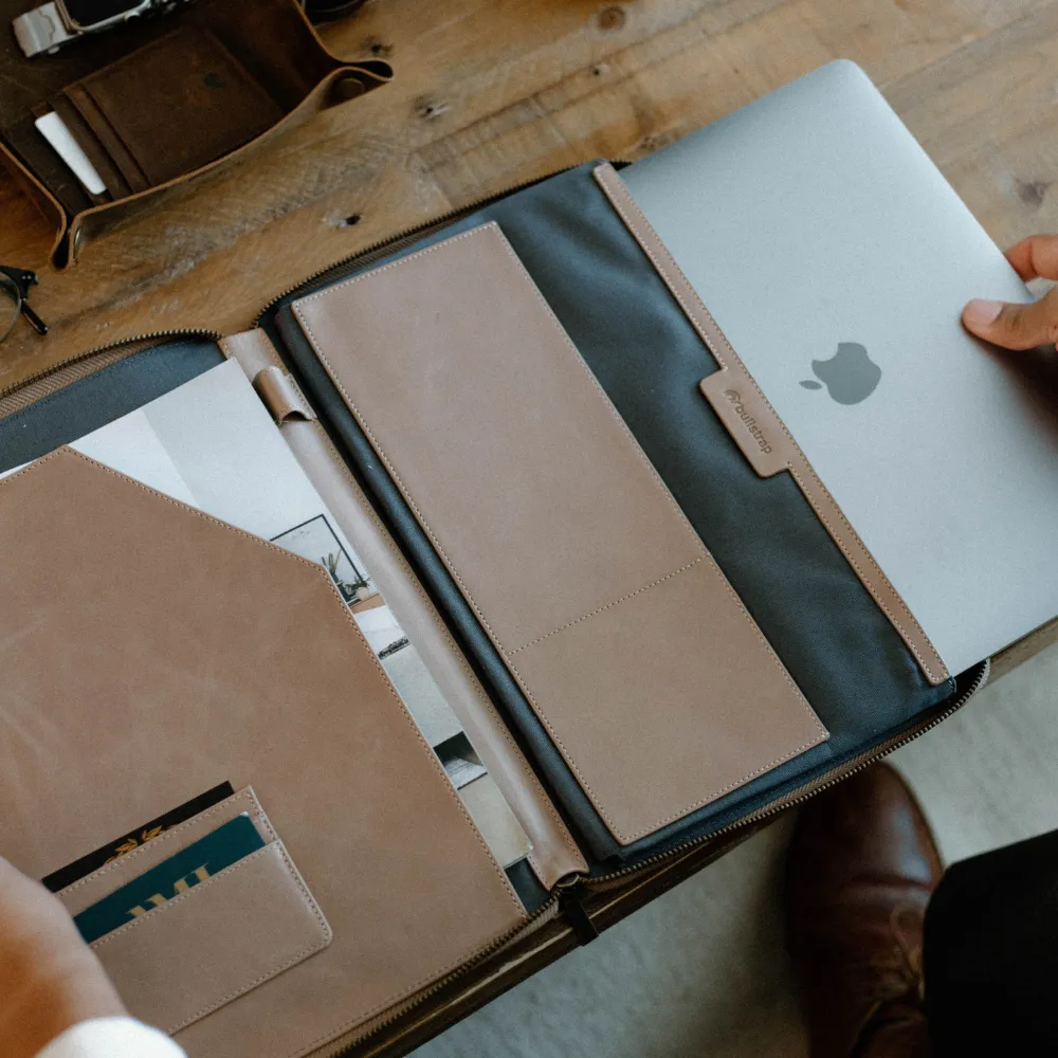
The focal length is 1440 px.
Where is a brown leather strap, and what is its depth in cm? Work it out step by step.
Position in the image: (768, 426)
Edges: (595, 172), (937, 680)
Size in pixels = sqrt((937 - 595)^2 + (680 - 172)^2) = 612 px
Actual size: about 30.7 cm
Distance = focal length * actual size / size in pixels = 1440 * 30.7 / 612 = 72.2 cm
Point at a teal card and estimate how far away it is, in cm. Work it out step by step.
Position in the image: (170, 877)
Edges: (81, 930), (255, 828)
Size in pixels = sqrt((255 - 81)^2 + (930 - 828)^2) = 202 px
Actual size: about 9.1 cm
Distance = focal length * actual size / size in pixels = 1440 * 9.1 / 202 = 64.9 cm
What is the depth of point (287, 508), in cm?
71.1
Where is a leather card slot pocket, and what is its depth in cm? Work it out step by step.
Position in the image: (560, 532)
Edges: (386, 266), (725, 790)
Size in pixels = sqrt((725 - 386)^2 + (790 - 266)^2) = 624 px
Actual size: about 30.8 cm
Distance = focal length * actual size / size in pixels = 1440 * 30.8 / 624 = 71.1 cm
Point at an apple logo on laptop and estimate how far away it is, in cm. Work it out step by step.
Position in the image: (846, 374)
Edges: (801, 383), (880, 370)
Size in pixels = sqrt((880 - 801)^2 + (383 - 370)^2) = 80 px
Actual size: about 4.0 cm
Distance = focal length * actual size / size in pixels = 1440 * 4.0 / 80 = 72.0 cm
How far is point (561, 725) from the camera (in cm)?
69.4
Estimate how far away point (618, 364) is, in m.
0.74
